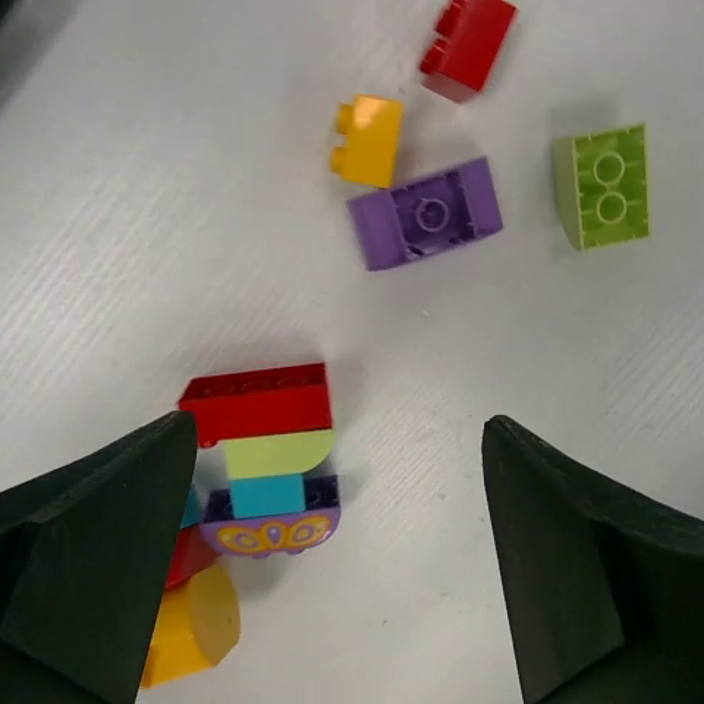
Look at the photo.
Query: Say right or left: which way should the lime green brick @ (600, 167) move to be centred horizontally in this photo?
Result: Left
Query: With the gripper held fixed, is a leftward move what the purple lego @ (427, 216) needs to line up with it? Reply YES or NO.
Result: YES
